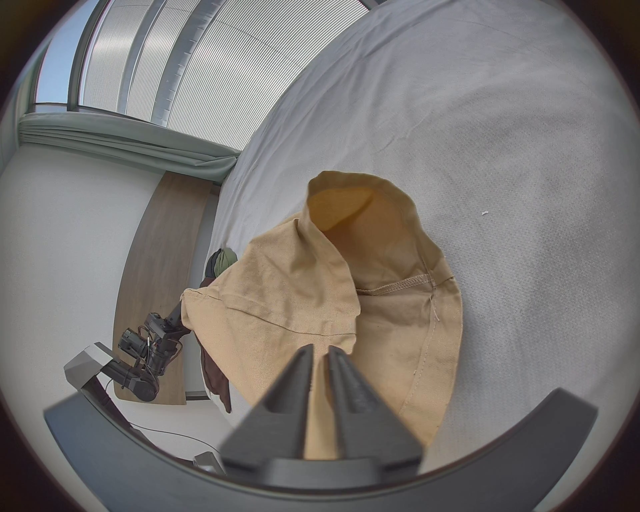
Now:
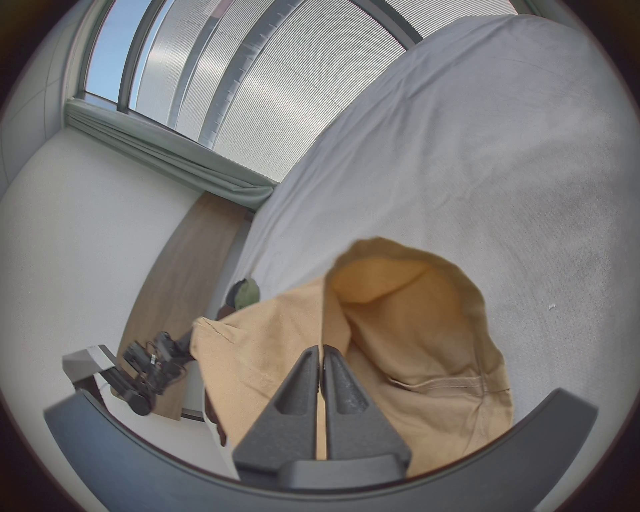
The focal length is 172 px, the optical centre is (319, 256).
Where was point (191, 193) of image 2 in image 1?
[152, 176]
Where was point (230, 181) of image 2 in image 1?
[191, 156]
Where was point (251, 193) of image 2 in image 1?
[214, 165]
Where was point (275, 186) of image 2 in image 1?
[238, 154]
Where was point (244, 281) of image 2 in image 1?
[220, 251]
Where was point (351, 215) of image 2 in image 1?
[313, 166]
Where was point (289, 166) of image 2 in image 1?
[251, 132]
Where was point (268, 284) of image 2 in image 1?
[244, 247]
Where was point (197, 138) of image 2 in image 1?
[150, 119]
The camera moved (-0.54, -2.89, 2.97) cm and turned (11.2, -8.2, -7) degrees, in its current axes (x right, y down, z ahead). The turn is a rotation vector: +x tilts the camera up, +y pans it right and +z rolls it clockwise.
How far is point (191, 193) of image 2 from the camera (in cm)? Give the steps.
Same point in image 1: (152, 176)
Lens distortion: too large to triangulate
Depth ≈ 116.6 cm
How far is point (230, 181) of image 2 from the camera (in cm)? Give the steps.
Same point in image 1: (191, 156)
Lens distortion: too large to triangulate
Depth ≈ 111.5 cm
